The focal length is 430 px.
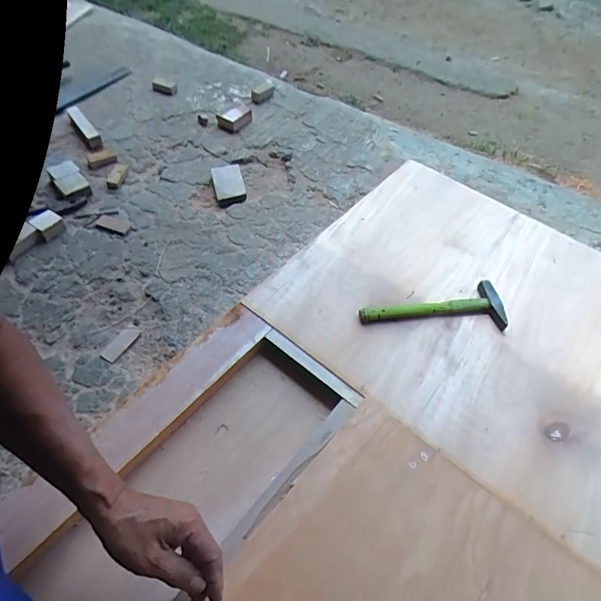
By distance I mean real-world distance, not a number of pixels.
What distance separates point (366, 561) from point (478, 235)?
0.60 metres

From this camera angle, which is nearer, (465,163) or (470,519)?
(470,519)

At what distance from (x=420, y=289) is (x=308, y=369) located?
0.822ft

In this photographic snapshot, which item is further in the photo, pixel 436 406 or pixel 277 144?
pixel 277 144

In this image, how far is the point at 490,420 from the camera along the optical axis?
2.006 feet

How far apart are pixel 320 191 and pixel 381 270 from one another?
1.201ft

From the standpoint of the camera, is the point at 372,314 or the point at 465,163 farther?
the point at 465,163

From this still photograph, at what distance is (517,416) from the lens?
2.021 feet

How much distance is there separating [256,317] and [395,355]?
0.23 metres

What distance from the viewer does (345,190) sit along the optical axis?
104.6 cm

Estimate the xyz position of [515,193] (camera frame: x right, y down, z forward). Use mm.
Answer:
(533, -265, 1059)

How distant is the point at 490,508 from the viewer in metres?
0.54

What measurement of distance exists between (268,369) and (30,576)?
1.241ft

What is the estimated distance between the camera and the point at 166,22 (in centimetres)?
173.8

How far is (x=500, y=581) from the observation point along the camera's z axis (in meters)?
0.49

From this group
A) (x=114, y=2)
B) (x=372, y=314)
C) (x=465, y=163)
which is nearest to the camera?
(x=372, y=314)

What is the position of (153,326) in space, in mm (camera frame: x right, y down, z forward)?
(-276, 49, 803)

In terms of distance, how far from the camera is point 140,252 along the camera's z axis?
90.7 cm

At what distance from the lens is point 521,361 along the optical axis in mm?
677

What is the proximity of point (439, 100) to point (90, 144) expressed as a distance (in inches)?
46.39

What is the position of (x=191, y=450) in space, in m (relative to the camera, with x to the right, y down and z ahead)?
(-0.153, 0.209, 0.597)

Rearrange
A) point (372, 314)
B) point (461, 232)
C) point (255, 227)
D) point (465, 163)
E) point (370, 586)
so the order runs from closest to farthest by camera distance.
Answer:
point (370, 586) → point (372, 314) → point (461, 232) → point (255, 227) → point (465, 163)

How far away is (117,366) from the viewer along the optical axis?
2.444ft
